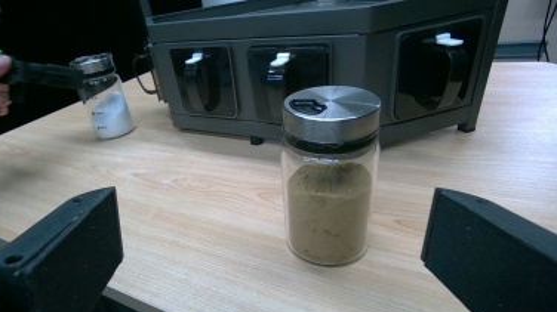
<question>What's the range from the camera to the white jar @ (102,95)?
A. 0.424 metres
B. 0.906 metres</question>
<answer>A.</answer>
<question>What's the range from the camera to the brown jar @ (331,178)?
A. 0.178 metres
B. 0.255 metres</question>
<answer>A.</answer>
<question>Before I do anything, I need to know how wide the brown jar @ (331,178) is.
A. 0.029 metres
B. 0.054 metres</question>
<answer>B.</answer>
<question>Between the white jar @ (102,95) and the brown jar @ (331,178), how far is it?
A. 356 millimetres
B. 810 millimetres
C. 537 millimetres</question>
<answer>A.</answer>
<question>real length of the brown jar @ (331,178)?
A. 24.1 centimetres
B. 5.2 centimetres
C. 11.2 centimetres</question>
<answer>C.</answer>
